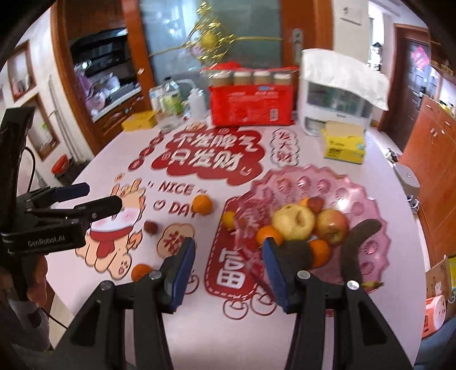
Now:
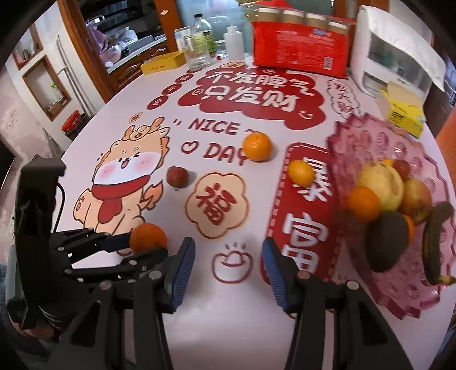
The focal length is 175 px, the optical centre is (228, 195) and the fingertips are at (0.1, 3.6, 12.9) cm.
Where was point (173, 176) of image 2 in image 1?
[148, 227]
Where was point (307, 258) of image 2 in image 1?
[237, 277]
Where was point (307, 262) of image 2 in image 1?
[237, 279]
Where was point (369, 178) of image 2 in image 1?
[275, 219]
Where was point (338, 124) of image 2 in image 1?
[253, 182]
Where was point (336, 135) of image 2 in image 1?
[252, 191]
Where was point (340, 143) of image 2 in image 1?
[256, 196]
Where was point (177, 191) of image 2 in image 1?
[151, 237]
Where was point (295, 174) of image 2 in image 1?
[228, 221]
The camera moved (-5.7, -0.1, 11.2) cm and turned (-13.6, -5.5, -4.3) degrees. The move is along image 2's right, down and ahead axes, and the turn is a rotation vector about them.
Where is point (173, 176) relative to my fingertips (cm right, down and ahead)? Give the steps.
Match in image 1: (148, 227)
Lens distortion: small
Corrected for the turn = (148, 227) rotated by (13.6, 5.5, 4.3) degrees = (168, 180)
Parallax in x = 168 − 173 = -5 px, too small to triangulate
Depth by eye ≈ 21.9 cm
Right of the camera ≈ -7.2 cm
Down from the camera ≈ -2.5 cm
Offset = (right, down, depth) − fingertips = (-7.2, -2.5, 21.9) − (0.1, 3.6, 12.9) = (-7.3, -6.1, 9.0) cm
Would the fingertips close on that exact spot? no
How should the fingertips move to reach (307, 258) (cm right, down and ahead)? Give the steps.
Match in image 1: (237, 277)
Lens distortion: too large to triangulate
Depth by eye ≈ 17.2 cm
Right of the camera ≈ 8.9 cm
Down from the camera ≈ 7.0 cm
Offset = (right, down, depth) − fingertips = (8.9, 7.0, 17.2) − (0.1, 3.6, 12.9) = (8.8, 3.4, 4.3) cm
Would the fingertips close on that exact spot? no
